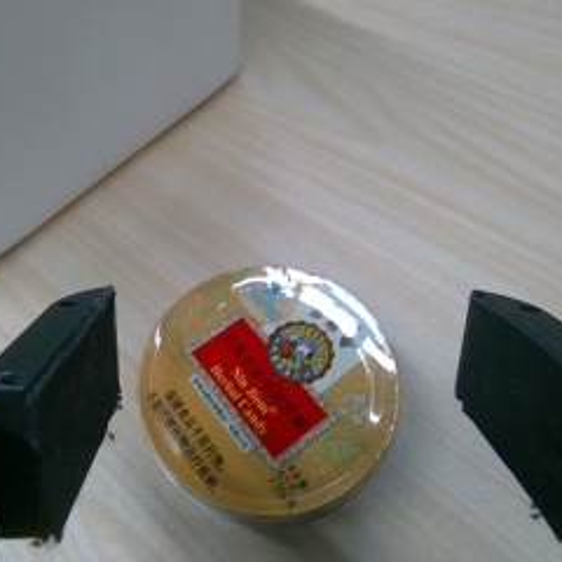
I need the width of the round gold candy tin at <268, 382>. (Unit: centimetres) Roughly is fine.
Best guess: 7 cm.
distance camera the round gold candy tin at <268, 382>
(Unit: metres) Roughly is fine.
Close to 0.13 m.
